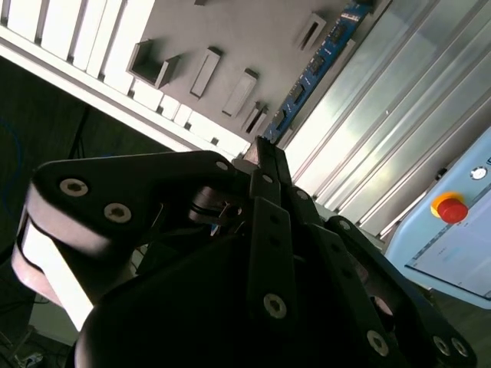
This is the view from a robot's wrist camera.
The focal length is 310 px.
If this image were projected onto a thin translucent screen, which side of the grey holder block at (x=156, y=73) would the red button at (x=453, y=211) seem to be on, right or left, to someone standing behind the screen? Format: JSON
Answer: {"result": "left"}
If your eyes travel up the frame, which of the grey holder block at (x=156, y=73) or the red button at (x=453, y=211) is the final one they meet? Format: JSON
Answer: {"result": "the grey holder block"}
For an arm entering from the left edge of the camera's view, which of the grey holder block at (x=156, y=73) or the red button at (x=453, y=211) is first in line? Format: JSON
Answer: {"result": "the grey holder block"}
